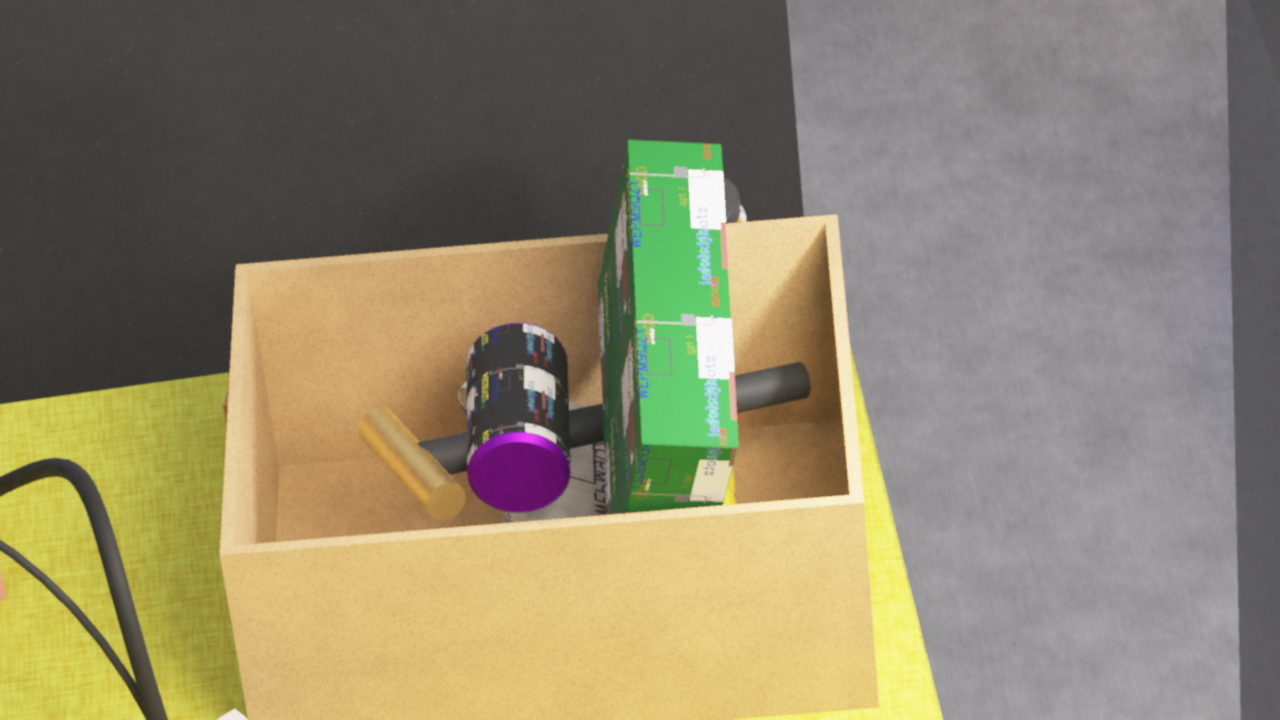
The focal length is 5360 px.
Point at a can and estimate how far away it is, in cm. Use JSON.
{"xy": [518, 418], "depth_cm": 340.4}
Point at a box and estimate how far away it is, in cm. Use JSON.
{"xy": [667, 333], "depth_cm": 331.3}
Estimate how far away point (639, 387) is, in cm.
328.7
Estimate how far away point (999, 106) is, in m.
5.44
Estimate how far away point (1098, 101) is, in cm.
543.4
